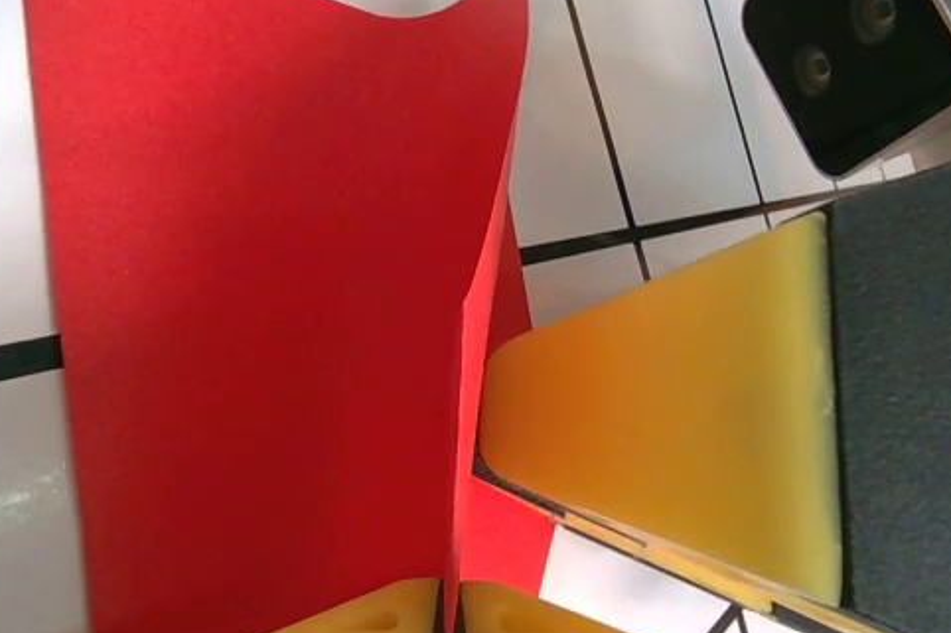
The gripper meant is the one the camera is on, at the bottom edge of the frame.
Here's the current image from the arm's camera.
Query: Work out how far the gripper fingertips are from the red paper seen at (275, 160). Measure in inches. A rough figure will do.
Result: 3 inches
